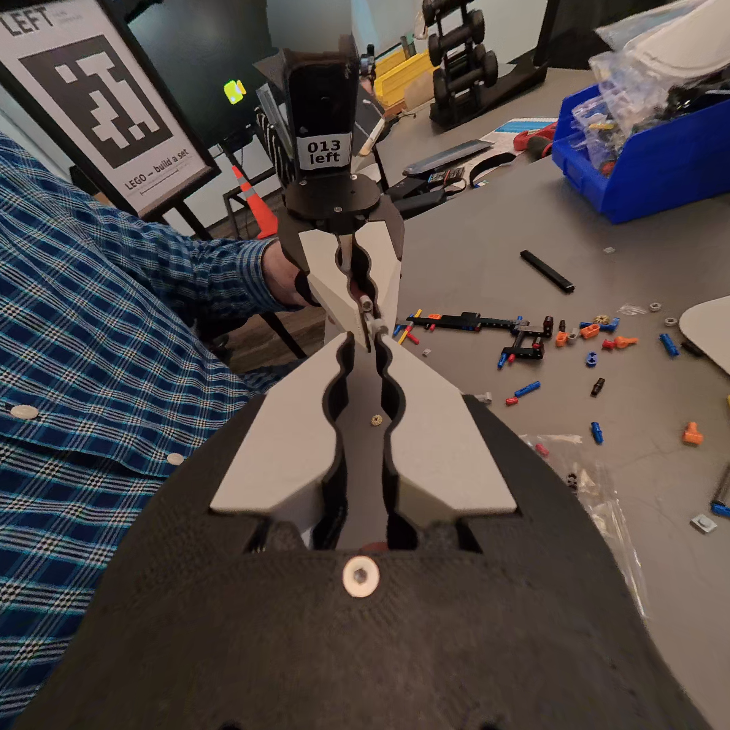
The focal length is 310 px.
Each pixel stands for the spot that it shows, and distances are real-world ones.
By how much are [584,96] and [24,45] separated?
2.677 ft

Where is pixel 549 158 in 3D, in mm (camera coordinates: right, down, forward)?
(337, -376, 558)

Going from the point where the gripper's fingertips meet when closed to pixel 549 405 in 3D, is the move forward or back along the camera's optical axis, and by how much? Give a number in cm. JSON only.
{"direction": "forward", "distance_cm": 11.8}

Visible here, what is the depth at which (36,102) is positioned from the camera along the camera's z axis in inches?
18.28

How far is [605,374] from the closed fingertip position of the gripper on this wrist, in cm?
24.1

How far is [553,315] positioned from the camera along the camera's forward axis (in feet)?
1.084

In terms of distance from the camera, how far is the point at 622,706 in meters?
0.038

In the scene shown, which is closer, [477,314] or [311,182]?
[311,182]

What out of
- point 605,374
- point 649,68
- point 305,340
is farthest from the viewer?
point 305,340

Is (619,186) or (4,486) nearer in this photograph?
(4,486)

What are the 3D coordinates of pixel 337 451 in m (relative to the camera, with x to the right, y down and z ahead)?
(-0.007, 0.021, 0.076)

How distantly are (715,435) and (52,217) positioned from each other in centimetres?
55.0

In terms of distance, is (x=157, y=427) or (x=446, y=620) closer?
(x=446, y=620)

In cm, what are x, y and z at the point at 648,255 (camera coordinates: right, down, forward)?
(30.6, -11.9, 33.1)

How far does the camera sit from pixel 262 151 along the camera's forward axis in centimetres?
348.8

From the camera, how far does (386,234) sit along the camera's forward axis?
0.219 metres

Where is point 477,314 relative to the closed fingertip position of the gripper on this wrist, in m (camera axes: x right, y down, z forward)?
(0.135, -0.046, 0.216)

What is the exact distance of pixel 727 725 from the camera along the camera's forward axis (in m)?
0.141

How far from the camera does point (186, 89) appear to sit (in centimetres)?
281.3

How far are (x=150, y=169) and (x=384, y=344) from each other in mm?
737

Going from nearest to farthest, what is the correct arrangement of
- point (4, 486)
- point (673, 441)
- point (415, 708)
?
point (415, 708), point (4, 486), point (673, 441)

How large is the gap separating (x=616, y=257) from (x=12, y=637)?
562mm

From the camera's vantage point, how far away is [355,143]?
81.7cm

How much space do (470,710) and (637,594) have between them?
0.221m

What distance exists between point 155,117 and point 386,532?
0.823 m

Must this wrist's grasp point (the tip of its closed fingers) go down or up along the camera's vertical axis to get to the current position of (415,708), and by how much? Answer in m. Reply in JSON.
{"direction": "down", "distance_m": 0.057}

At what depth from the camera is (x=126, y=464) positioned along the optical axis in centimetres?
21.3
